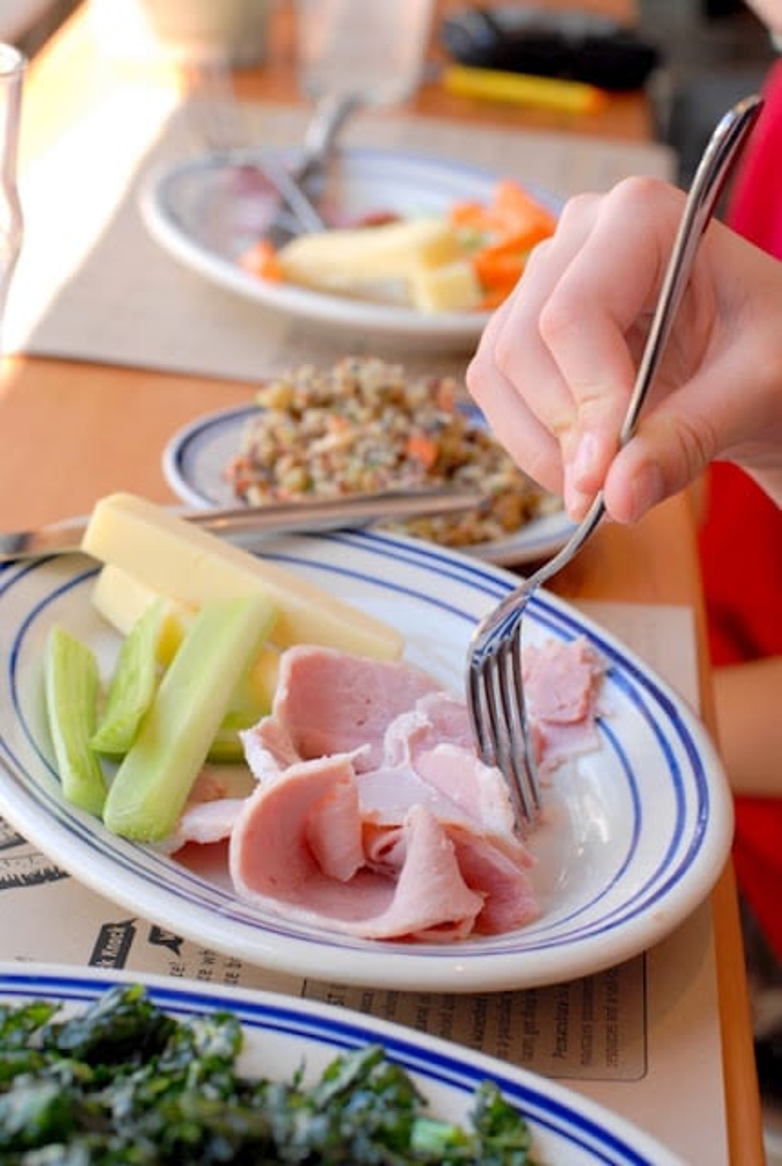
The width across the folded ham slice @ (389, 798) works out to 79 millimetres.
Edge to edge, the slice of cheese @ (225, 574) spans 21 millimetres.
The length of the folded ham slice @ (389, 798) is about 111 millimetres.
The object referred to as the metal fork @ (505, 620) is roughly 199 millimetres long.
